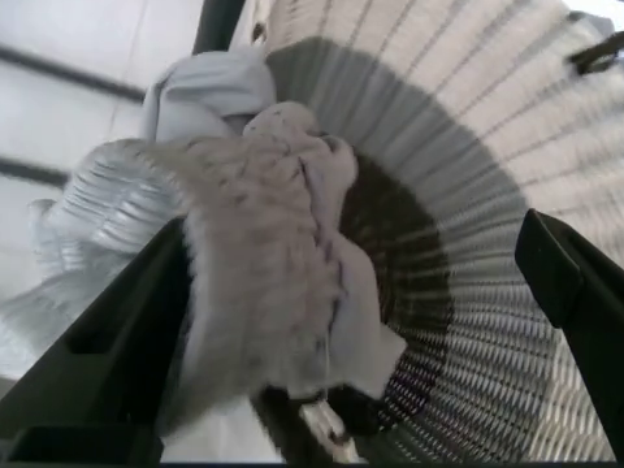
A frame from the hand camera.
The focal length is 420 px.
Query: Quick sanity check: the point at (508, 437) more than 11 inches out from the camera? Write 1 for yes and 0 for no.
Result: 1
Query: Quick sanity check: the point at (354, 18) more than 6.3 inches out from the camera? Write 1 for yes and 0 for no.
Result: 1
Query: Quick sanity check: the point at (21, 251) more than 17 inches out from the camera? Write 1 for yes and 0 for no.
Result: 1
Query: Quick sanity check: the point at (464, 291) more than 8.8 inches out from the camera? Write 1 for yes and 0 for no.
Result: 1
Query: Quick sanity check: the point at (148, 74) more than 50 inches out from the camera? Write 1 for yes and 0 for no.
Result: 0
